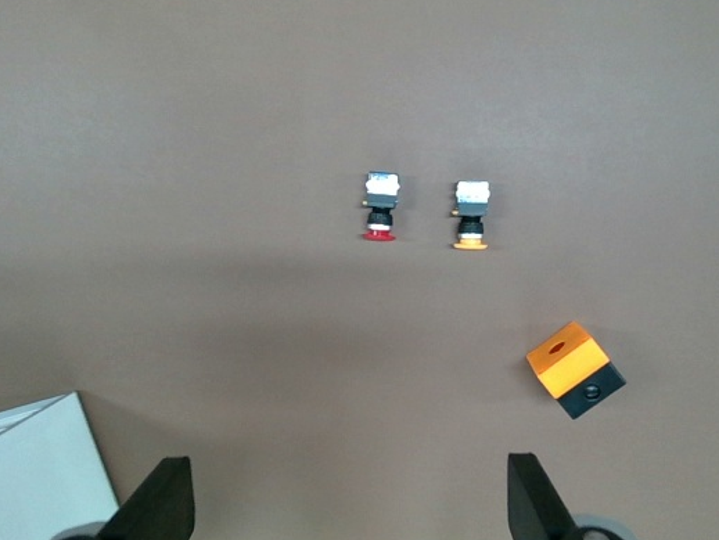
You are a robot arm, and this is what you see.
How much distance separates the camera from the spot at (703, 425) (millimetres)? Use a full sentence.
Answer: From the lens, the spot at (703, 425) is about 626 mm away.
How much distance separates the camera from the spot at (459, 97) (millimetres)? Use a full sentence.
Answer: From the lens, the spot at (459, 97) is about 604 mm away.
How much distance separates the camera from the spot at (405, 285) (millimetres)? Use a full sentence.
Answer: From the lens, the spot at (405, 285) is about 648 mm away.
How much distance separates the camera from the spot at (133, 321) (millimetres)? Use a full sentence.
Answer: From the lens, the spot at (133, 321) is about 703 mm away.
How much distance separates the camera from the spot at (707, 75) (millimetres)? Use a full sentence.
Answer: From the lens, the spot at (707, 75) is about 564 mm away.
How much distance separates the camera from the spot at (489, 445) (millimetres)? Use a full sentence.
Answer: From the lens, the spot at (489, 445) is about 667 mm away.
